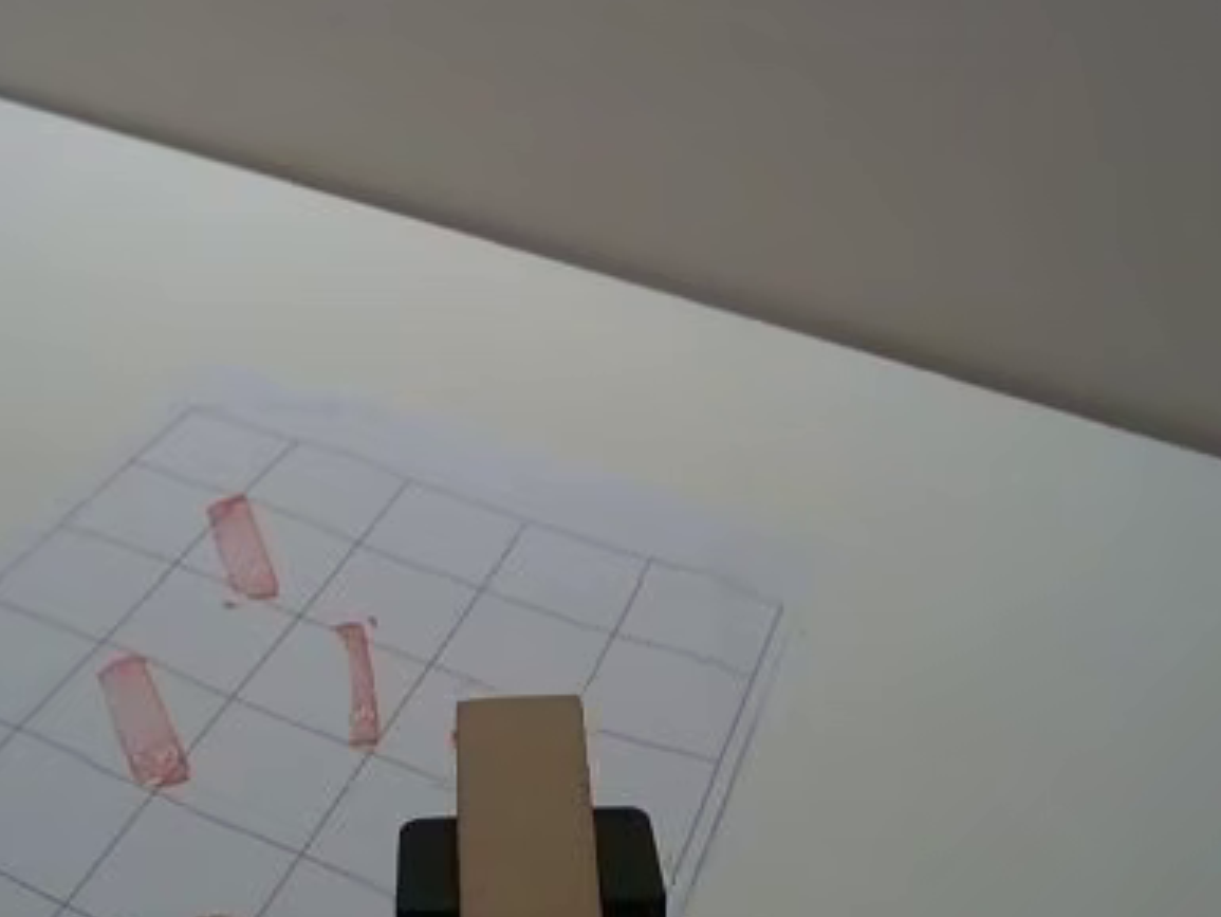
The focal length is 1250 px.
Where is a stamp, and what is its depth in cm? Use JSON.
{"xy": [528, 886], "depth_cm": 15.5}
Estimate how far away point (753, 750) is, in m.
0.298
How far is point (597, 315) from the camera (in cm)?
42.2
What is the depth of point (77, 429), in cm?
37.4
